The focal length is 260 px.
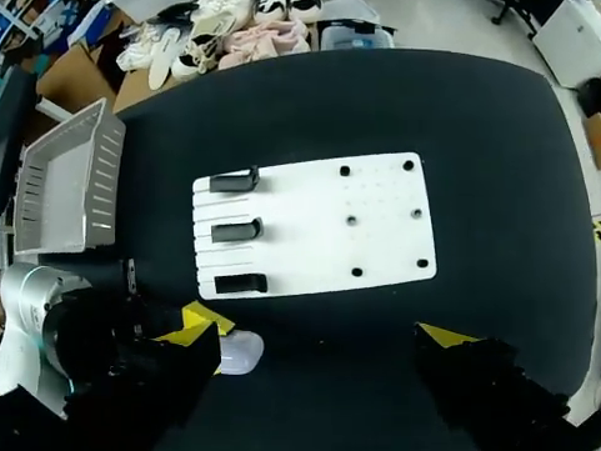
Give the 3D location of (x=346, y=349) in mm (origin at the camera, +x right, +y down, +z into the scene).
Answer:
(56, 153, 297)

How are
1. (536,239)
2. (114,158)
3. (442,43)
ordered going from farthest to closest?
(442,43) → (114,158) → (536,239)

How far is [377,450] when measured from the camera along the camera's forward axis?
10.75 inches

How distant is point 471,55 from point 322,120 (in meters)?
0.314

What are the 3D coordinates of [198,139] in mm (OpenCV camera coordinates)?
(-151, -126, 353)

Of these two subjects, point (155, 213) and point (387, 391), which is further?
point (155, 213)

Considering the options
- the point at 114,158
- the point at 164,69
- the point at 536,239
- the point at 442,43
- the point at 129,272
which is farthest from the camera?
the point at 442,43

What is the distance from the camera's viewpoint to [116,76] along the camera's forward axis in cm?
105.1

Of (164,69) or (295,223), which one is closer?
(295,223)

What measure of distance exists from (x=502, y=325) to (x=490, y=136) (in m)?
0.278

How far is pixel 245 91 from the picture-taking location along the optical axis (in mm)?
353

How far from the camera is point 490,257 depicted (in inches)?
11.23

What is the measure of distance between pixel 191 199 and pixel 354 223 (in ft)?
0.719

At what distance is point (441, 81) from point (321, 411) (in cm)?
51.3

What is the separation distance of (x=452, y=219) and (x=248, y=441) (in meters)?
0.439

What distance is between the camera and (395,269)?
293 millimetres

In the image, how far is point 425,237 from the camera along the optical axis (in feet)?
0.960

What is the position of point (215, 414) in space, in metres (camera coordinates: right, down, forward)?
(-0.133, 0.281, 0.307)

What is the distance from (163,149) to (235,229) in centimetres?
19.7

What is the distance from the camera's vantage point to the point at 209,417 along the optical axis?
1.008 ft

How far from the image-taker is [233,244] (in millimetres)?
319

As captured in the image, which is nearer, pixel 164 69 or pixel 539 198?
pixel 539 198

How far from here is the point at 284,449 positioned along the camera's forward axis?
28.9 centimetres
